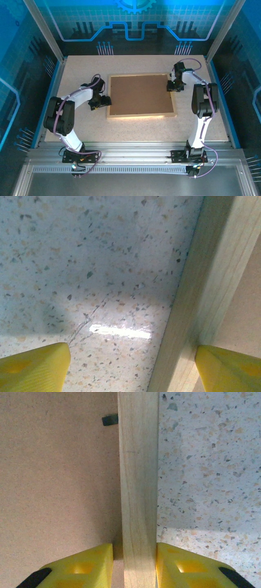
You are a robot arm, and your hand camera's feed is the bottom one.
A string stretched from the point at <158, 536> to the wooden rail at <139, 494> would measure 1.7in.
Measured point to point, the point at <227, 532> and the point at <13, 465> are 5.9in apart.
The camera sees the wooden rail at <139, 494> at a depth of 3.2in.
The point at <13, 465> is at a depth of 4.3in.
The point at <24, 452> is at a depth of 4.2in.
The point at <165, 513> lies at a distance from the point at <186, 416> of about 2.3in.
Of the point at <186, 416> and the point at <158, 536>, the one farther from the camera is the point at <158, 536>.
